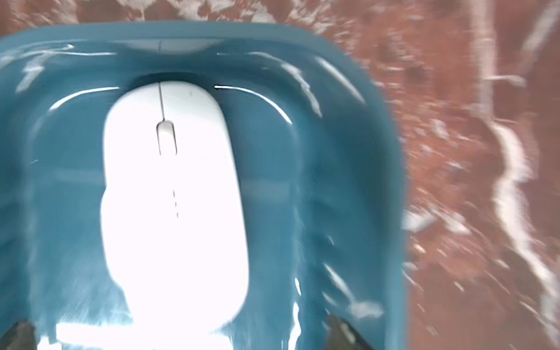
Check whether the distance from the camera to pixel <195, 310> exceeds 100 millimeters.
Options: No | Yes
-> Yes
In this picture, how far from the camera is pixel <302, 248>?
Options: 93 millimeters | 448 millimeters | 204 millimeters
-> 204 millimeters
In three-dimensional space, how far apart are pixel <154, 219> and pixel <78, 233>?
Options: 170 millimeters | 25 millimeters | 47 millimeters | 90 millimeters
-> 47 millimeters
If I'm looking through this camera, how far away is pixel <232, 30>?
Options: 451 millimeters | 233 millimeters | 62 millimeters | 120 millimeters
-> 120 millimeters
